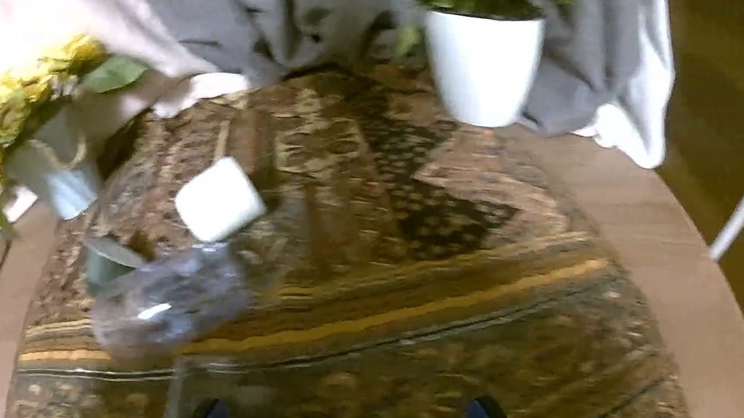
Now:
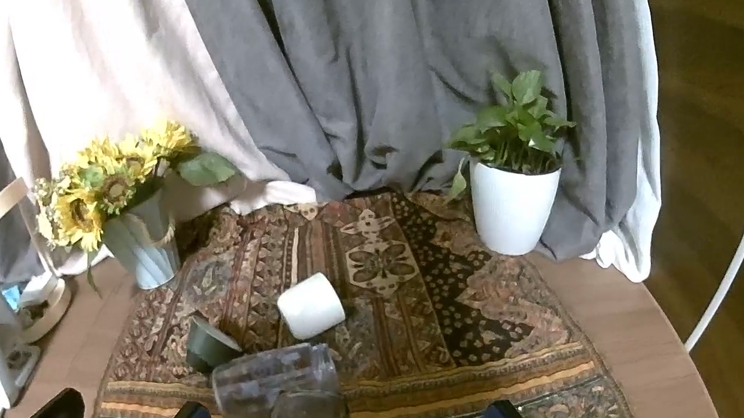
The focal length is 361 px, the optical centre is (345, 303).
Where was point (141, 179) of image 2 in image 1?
[32, 98]
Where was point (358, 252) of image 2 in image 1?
[294, 134]
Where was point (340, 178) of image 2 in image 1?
[270, 57]
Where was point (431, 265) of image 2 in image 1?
[383, 139]
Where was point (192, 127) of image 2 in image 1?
[98, 35]
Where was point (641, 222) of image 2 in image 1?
[648, 96]
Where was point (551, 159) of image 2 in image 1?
[529, 7]
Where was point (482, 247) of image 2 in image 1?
[447, 116]
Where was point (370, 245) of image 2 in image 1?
[309, 125]
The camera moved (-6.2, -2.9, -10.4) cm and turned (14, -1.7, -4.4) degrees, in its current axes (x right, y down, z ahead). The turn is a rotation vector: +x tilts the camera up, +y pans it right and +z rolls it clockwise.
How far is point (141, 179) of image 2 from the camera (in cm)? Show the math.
Match in image 1: (32, 98)
Lens distortion: too large to triangulate
Depth ≈ 41.8 cm
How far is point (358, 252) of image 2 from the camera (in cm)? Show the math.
Match in image 1: (294, 134)
Lens distortion: too large to triangulate
Depth ≈ 57.5 cm
